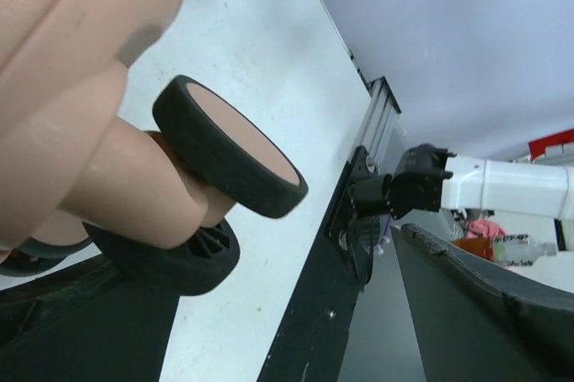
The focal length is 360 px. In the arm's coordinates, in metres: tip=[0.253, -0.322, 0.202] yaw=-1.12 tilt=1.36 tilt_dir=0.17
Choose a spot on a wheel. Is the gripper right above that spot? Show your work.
Wheel: at (230, 154)
Spot straight below the gripper: (94, 260)
Gap right in the picture ≈ -0.060 m, after correcting for the viewing angle (in raw pixels, the point is right of the landing spot)
Gap up in the picture ≈ 0.004 m
Picture right, in the arm's axes = (cos(yaw), sin(yaw)) = (cos(-1.12), sin(-1.12)) = (0.436, -0.900)
Picture up, in the arm's axes = (-sin(yaw), cos(yaw)) = (0.900, 0.436)
Move = gap right × picture right + gap up × picture up = -0.060 × (0.436, -0.900) + 0.004 × (0.900, 0.436) = (-0.023, 0.056) m
New position = tip + move = (0.253, -0.322) + (-0.023, 0.056) = (0.230, -0.266) m
Length of the move = √((-0.023)² + 0.056²) = 0.061 m
Lined up (within 0.02 m)? 0.061 ≥ 0.02, so no
